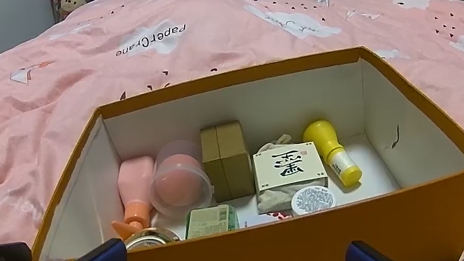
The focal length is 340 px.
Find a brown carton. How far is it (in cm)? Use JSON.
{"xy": [225, 160], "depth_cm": 31.8}
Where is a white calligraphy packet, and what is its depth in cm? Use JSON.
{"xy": [289, 169], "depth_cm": 32.6}
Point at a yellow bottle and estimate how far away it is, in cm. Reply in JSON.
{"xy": [330, 146], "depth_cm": 34.4}
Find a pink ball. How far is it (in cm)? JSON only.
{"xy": [179, 185], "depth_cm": 32.1}
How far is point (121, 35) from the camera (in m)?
0.707
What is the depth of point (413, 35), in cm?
77.1
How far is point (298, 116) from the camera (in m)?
0.366
